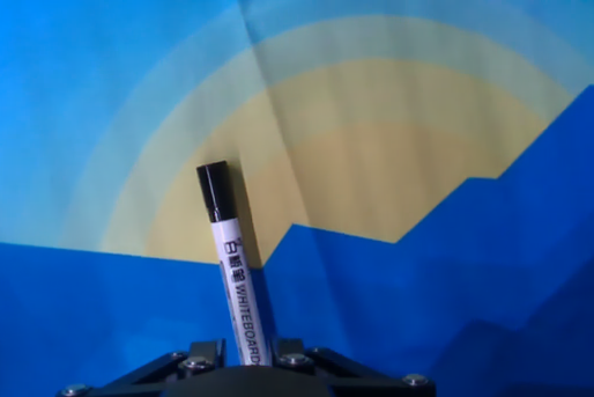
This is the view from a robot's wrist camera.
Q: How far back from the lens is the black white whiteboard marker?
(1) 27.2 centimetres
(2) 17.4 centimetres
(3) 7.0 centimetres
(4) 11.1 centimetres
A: (1) 27.2 centimetres
